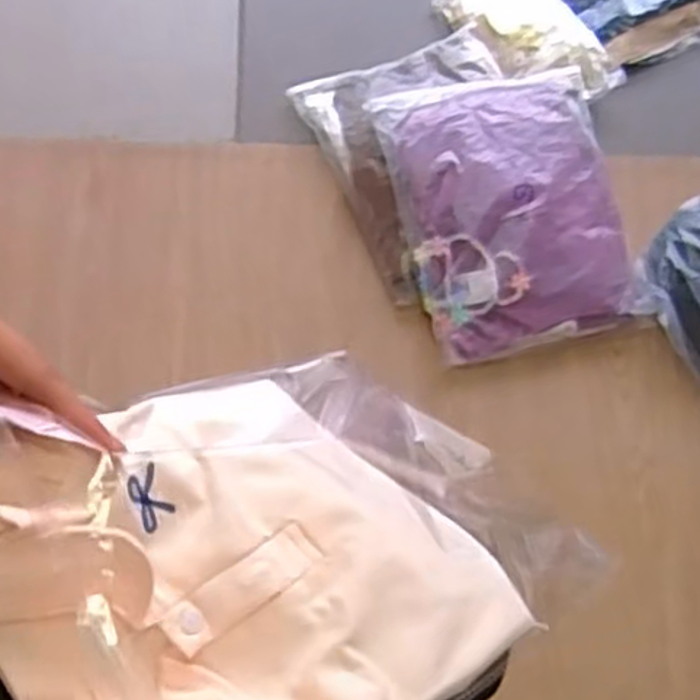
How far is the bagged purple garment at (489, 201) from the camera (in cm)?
106.6
